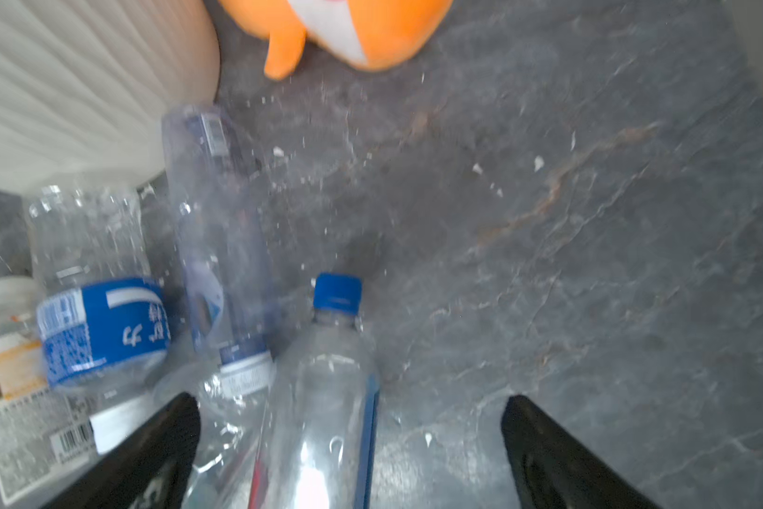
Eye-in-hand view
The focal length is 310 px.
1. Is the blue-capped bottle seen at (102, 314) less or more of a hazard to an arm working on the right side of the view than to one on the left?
Less
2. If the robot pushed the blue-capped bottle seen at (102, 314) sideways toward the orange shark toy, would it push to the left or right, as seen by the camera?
Right
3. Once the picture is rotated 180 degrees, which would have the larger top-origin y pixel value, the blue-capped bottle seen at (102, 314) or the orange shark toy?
The orange shark toy
